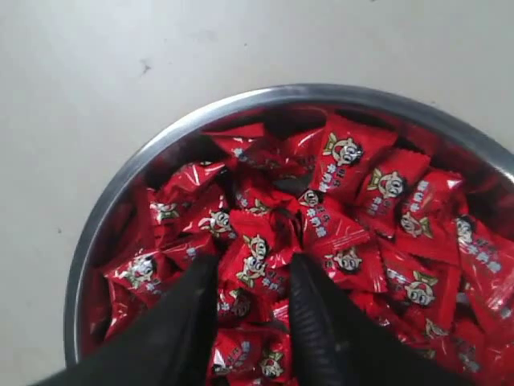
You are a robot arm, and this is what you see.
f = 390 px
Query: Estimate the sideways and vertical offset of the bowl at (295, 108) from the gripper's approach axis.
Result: Move the gripper 18 mm to the right and 40 mm up.
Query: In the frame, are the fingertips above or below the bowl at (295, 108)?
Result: In the frame, the fingertips are below the bowl at (295, 108).
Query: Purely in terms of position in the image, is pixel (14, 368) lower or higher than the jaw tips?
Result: Pixel (14, 368) is lower in the image.
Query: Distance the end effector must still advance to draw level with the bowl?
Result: Estimated 69 mm.
